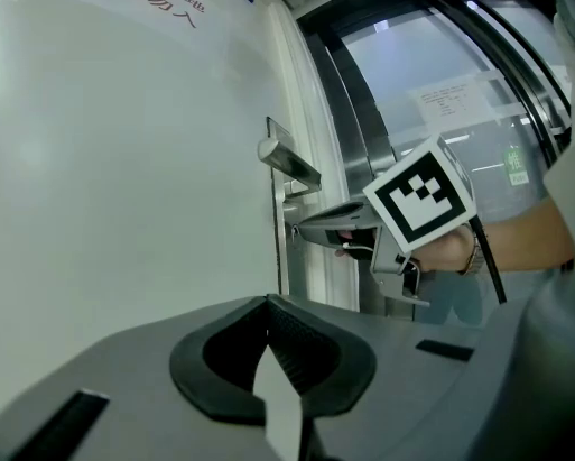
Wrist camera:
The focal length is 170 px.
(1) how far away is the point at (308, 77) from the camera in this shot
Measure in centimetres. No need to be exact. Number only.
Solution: 36
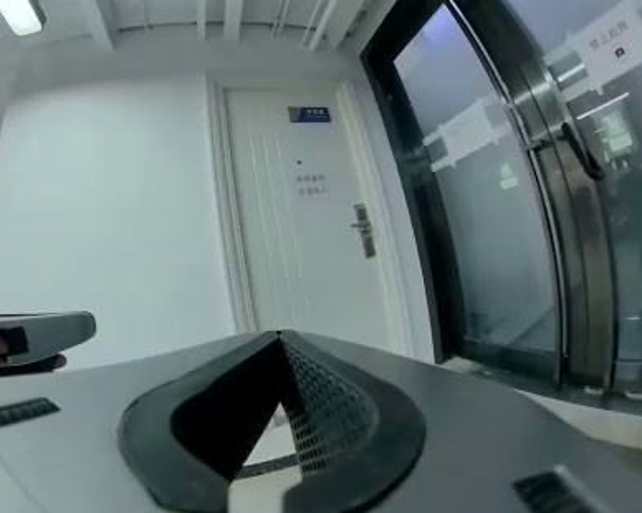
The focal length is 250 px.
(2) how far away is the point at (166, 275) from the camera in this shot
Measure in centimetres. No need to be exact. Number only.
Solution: 108
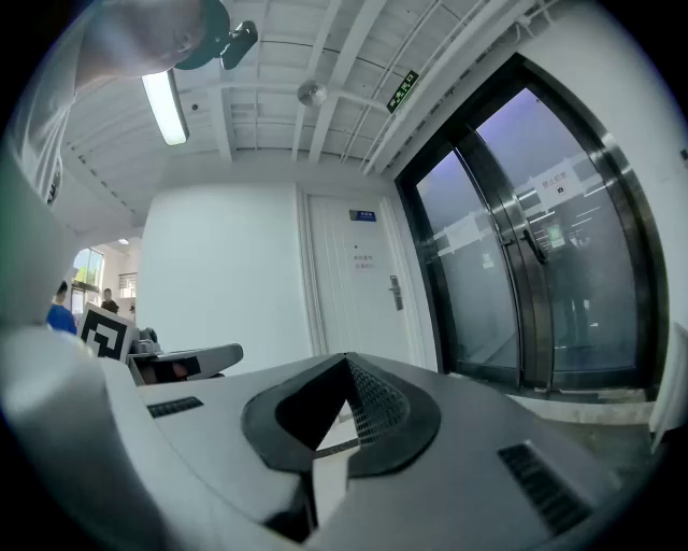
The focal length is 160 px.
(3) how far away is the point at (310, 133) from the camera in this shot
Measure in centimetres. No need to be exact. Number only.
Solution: 127
